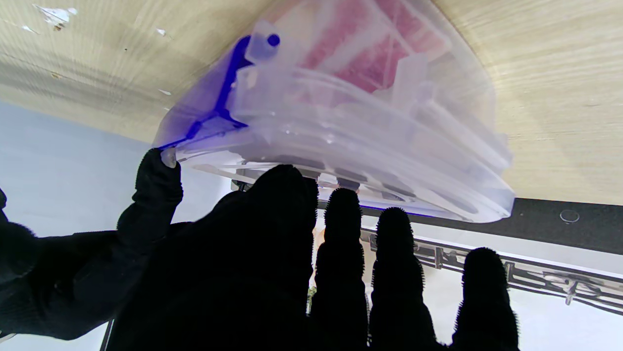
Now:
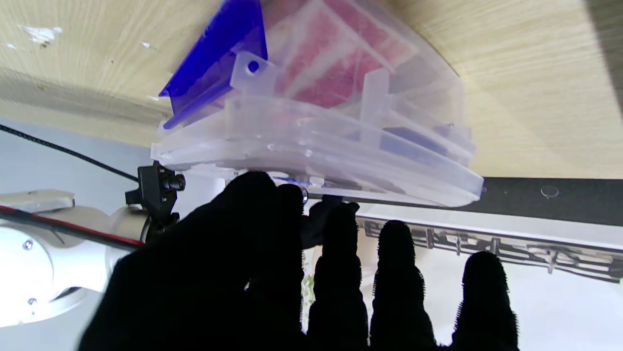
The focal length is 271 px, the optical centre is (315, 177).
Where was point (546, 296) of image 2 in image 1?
[563, 328]
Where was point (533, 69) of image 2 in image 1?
[575, 76]
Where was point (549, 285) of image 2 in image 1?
[566, 316]
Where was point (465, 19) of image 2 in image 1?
[509, 13]
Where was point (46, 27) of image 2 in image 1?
[61, 8]
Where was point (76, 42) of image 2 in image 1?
[90, 25]
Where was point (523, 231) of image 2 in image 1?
[540, 256]
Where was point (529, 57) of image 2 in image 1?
[573, 61]
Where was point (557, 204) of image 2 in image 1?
[578, 231]
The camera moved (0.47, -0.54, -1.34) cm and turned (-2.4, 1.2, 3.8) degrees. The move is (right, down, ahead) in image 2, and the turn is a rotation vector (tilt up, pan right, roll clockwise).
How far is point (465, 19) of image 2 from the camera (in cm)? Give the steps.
Match in image 1: (509, 13)
Lens distortion: small
Without the rotation = (509, 13) rotated by (2.4, -1.2, -3.8) degrees = (494, -13)
Shift in y = -13 - 19 = -32 px
Pixels from centre = -13 - 177 = -190 px
Depth = (focal length · move down - pixels from centre · move ahead) / shift = (271 · (-0.54) - (-190) · (-1.34)) / (-32) = (-146.34 - 254.6) / (-32) = -400.94 / (-32) = 12.5 cm
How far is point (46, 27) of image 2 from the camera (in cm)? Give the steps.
Match in image 1: (61, 8)
Lens distortion: too large to triangulate
Depth ≈ 17.3 cm
